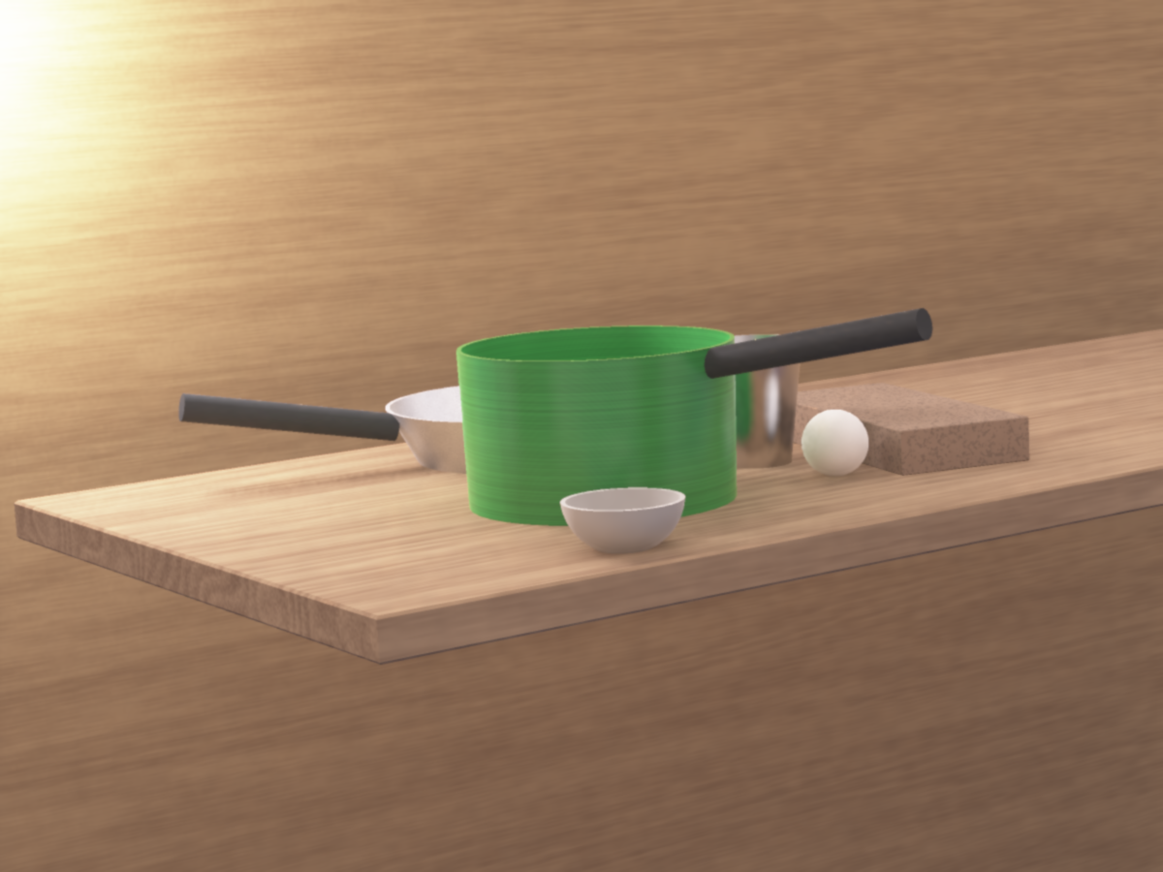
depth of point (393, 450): 7.0 feet.
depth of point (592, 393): 5.7 feet.
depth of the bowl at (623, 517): 5.4 feet.
